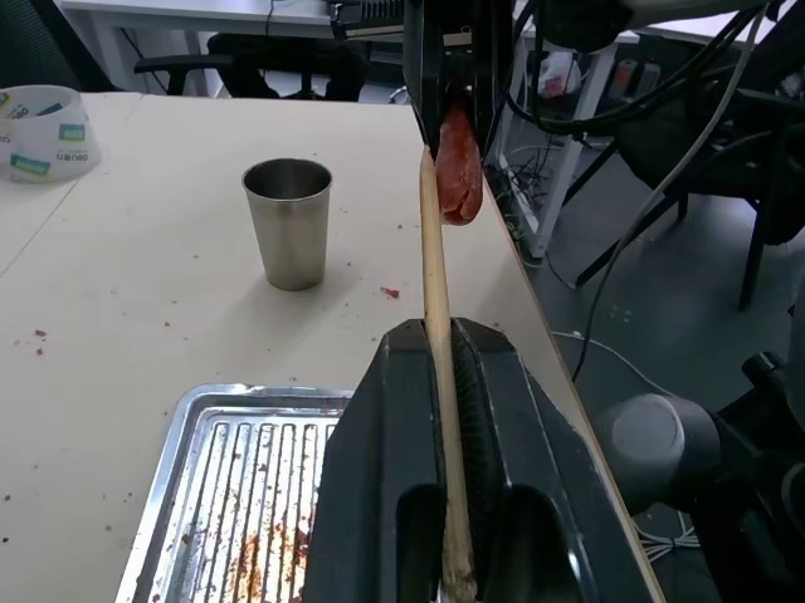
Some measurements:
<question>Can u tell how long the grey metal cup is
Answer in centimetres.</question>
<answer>9.8 centimetres</answer>
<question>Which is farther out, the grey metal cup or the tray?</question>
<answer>the grey metal cup</answer>
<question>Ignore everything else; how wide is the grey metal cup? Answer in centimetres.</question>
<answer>5.1 centimetres</answer>
